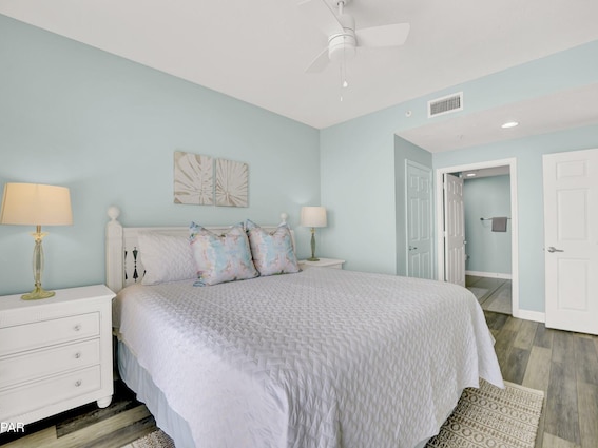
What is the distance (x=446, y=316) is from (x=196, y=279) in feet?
5.72

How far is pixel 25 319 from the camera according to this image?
1.56 m

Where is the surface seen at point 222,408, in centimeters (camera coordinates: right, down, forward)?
(-25, 60, 93)

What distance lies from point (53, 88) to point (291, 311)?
233 centimetres

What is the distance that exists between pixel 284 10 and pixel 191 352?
6.89ft

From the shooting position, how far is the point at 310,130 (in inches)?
163

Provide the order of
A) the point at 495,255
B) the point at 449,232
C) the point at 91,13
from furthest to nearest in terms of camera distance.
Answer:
1. the point at 495,255
2. the point at 449,232
3. the point at 91,13

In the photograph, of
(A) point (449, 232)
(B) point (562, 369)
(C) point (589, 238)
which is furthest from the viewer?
(A) point (449, 232)

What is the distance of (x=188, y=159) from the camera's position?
2.73 metres

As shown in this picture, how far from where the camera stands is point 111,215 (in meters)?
2.20

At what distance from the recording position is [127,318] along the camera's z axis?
185 centimetres

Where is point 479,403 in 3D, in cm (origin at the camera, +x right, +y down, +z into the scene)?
(117, 117, 194)

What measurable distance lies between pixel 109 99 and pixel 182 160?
734mm

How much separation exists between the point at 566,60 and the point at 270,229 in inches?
120

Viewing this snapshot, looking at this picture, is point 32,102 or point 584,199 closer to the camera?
point 32,102

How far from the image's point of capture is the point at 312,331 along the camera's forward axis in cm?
120

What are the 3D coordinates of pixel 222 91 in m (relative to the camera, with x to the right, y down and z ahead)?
(-0.82, -1.40, 3.00)

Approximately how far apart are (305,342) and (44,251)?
6.67 feet

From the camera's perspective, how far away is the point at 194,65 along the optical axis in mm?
2517

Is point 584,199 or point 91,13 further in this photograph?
point 584,199

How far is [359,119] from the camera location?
3.81 m

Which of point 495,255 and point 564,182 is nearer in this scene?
point 564,182

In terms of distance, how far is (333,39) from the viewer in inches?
70.2
